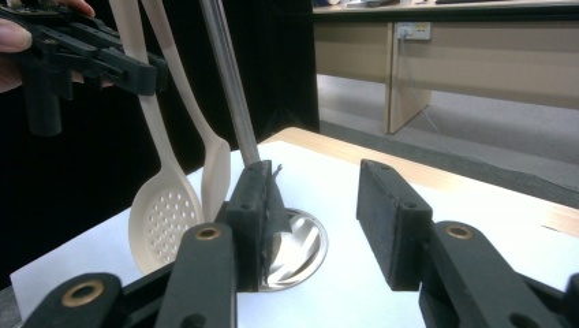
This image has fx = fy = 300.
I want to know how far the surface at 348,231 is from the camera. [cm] Maybe 41.6 centimeters.
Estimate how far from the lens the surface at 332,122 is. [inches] Close to 85.8 inches.
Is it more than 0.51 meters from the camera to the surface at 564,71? Yes.
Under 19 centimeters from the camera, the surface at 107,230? No.
